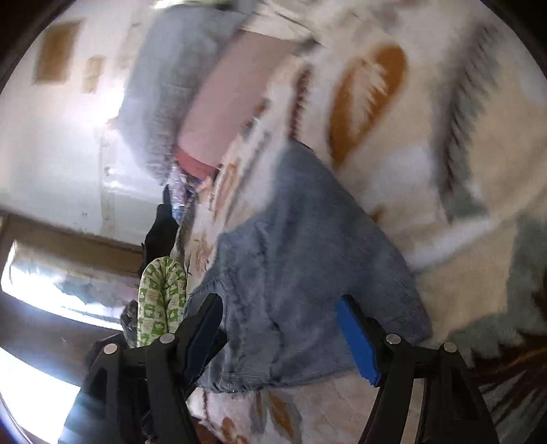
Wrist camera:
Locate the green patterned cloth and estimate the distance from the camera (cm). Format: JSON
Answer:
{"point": [164, 301], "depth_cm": 57.7}
